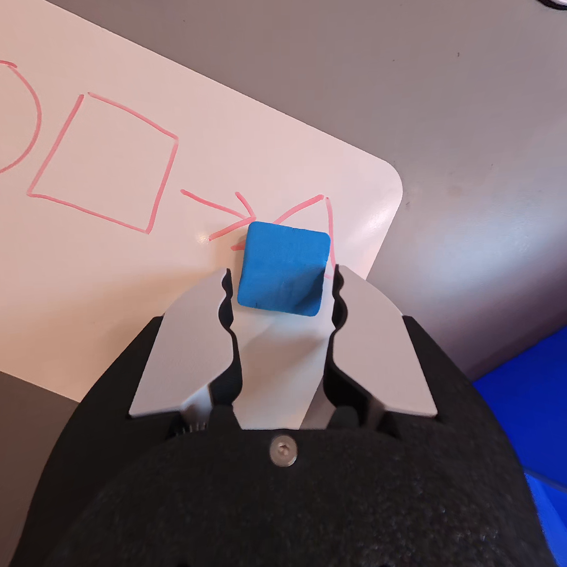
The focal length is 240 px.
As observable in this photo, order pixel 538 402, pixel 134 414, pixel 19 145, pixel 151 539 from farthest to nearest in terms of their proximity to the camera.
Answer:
pixel 19 145 → pixel 538 402 → pixel 134 414 → pixel 151 539

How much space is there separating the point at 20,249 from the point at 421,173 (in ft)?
0.890

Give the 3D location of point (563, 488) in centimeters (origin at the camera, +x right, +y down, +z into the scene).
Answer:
(10.4, 7.6, 8.8)

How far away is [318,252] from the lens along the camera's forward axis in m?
0.137

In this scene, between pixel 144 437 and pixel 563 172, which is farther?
pixel 563 172

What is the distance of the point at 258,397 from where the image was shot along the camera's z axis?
0.535ft

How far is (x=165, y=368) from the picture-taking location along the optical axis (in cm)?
7.1

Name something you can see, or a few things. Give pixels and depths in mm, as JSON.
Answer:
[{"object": "blue eraser", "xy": [283, 270], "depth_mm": 137}, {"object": "triangle", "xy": [306, 208], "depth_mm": 161}, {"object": "arrow", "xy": [222, 207], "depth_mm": 159}, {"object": "blue bin", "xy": [521, 414], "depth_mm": 123}, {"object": "whiteboard", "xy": [122, 276], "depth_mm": 158}]

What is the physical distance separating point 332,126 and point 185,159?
3.97 inches

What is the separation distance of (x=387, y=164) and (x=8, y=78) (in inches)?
9.90

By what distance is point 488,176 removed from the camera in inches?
6.44

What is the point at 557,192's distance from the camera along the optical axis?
6.51 inches

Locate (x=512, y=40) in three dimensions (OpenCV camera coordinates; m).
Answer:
(0.155, -0.164, 0.161)

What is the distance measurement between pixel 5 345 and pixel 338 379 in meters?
0.219

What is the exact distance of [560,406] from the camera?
0.116m

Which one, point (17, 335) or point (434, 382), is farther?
point (17, 335)

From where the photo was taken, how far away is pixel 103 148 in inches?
6.13

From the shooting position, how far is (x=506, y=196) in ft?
0.539
